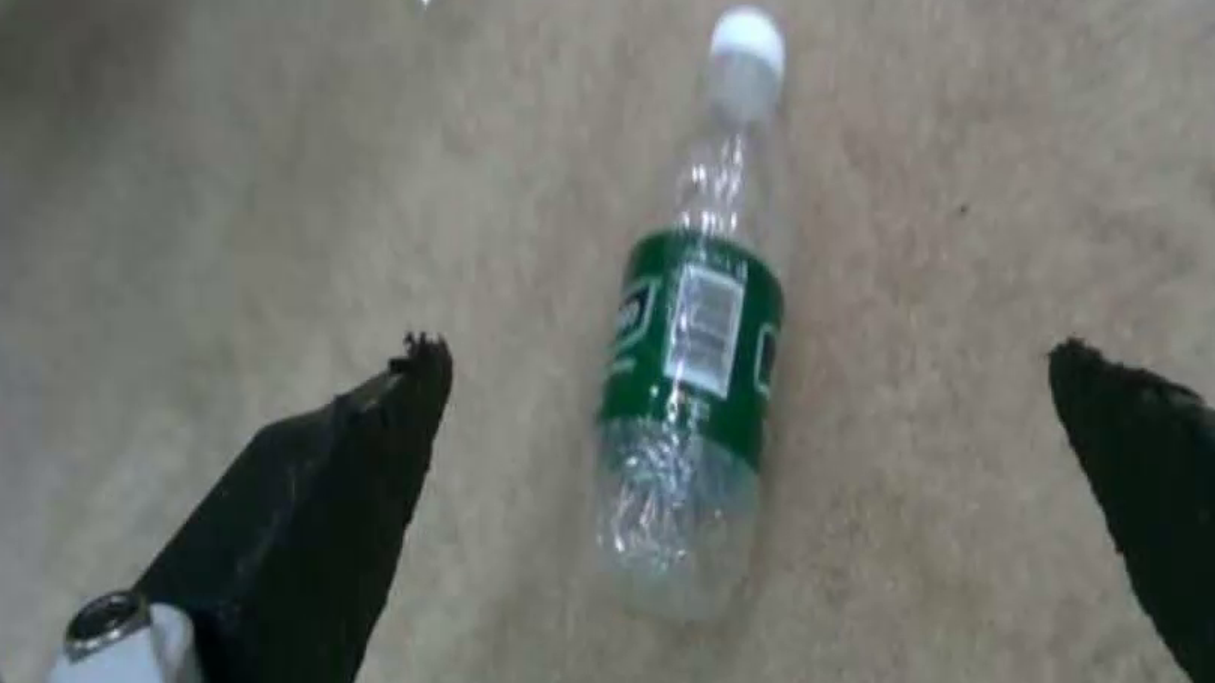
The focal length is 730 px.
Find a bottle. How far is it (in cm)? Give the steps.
Position in the image: (699, 320)
Opposite edges: (621, 302), (779, 322)
Size in pixels = √((779 - 621)² + (322 - 302)²) = 159 px
Physical size ≈ 5.5 cm
Depth = focal length · physical size / size in pixels = 730 · 5.5 / 159 = 25.3 cm
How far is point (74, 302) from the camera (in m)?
0.365
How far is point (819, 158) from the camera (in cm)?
32.6
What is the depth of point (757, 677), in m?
0.276
